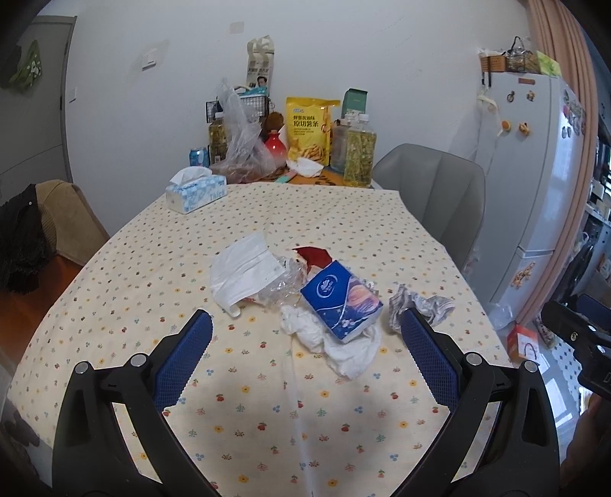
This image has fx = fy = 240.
If the white tissue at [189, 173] were shoved straight toward the blue tissue pack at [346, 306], which way would it slide in the camera's view, left or right?
Answer: Right
In a horizontally flipped copy of this photo, which side would the blue tissue pack be on compared with the white tissue, left or right?
Answer: Left
With focus locked on the white tissue, does the blue tissue pack sit behind the focus or in front of the focus?
Answer: In front of the focus
First claim: the blue tissue pack is not nearer the camera than the white tissue. Second claim: the white tissue is not nearer the camera than the blue tissue pack. Which is accurate, the first claim or the second claim?
Answer: The second claim
Suppose the photo is turned upside down. Does the blue tissue pack end up nearer the top than the white tissue?
Answer: Yes
